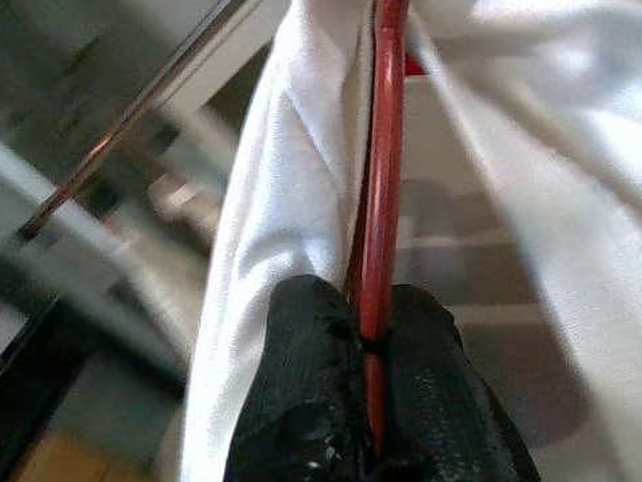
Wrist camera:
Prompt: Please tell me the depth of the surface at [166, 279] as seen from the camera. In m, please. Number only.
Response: 0.831

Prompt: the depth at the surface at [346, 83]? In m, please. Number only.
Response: 0.117

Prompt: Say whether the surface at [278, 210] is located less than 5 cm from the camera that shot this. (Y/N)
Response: N

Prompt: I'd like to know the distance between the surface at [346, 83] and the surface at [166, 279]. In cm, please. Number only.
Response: 76.1

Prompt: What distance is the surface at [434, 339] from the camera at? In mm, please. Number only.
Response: 72

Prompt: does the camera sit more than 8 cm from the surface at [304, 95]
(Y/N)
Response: Y

